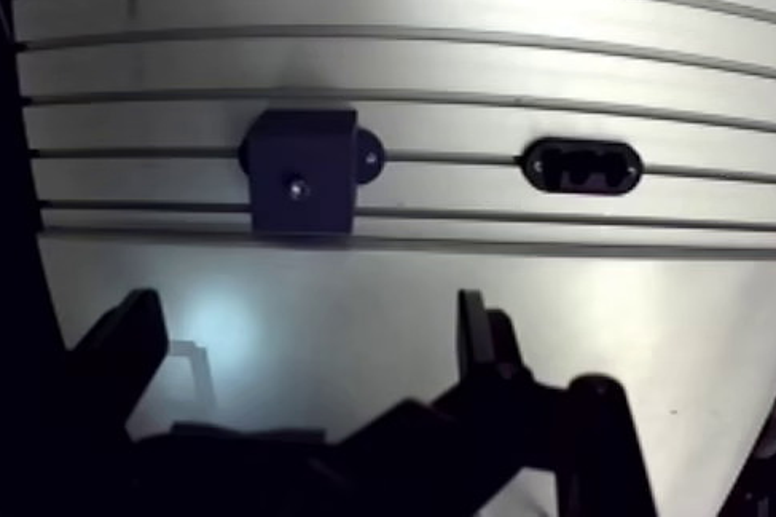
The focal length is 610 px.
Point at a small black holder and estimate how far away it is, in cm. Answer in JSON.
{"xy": [308, 155], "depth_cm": 41.7}
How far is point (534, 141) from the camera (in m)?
0.488
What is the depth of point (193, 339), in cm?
54.7
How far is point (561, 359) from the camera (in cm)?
56.7
